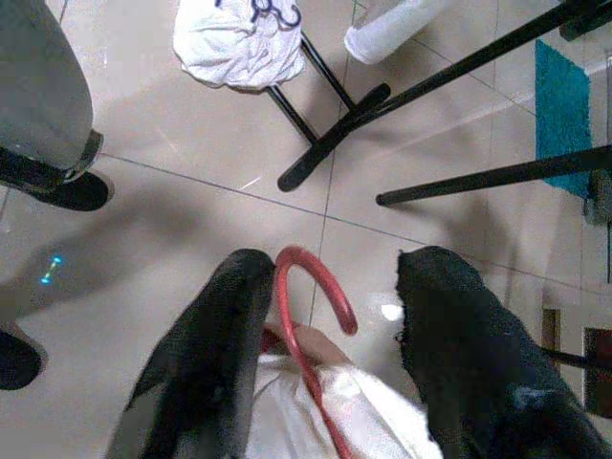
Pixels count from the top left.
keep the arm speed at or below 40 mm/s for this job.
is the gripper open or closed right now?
it's open
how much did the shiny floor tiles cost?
can't tell from a photo
Which one is more distant from the lens: pixel (120,303) or pixel (232,320)?
Pixel (120,303) is further.
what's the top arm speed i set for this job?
you set the top arm speed at 40 mm/s.
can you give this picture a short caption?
red hooked hanger above a tiled floor
I need the actual distance from the dark frame legs near (401,100) to pixel (59,244), not the on-screen one. No need to be exact.
roughly 0.64 m
The dark frame legs near (401,100): how much farther than pixel (502,46)? No need to be exact.
I'd say 0.16 m.
Tell me how far into the scene pixel (59,244) sits, measured from the camera. No need to be exact.
I'd say 0.62 m.
